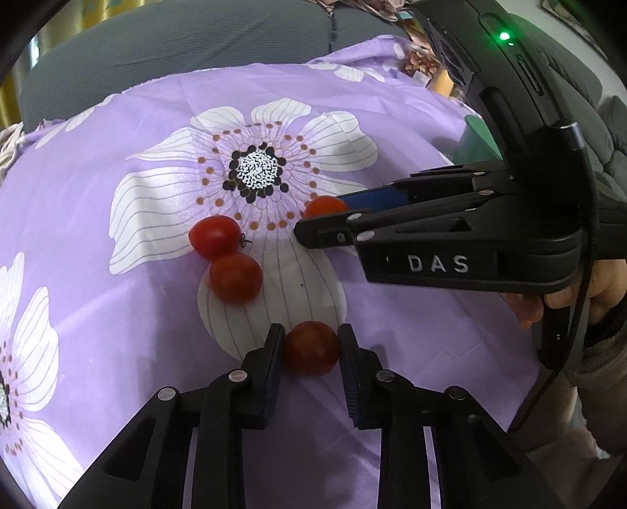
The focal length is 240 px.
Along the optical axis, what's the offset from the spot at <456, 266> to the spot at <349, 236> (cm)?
5.3 centimetres
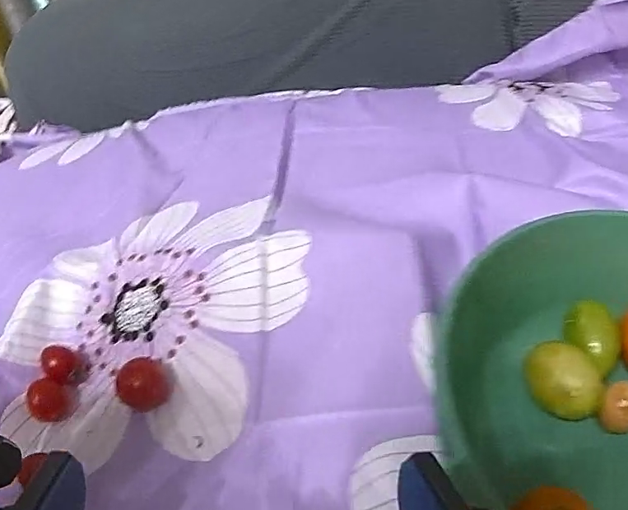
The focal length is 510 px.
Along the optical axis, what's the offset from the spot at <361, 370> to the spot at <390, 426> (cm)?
-3.5 centimetres
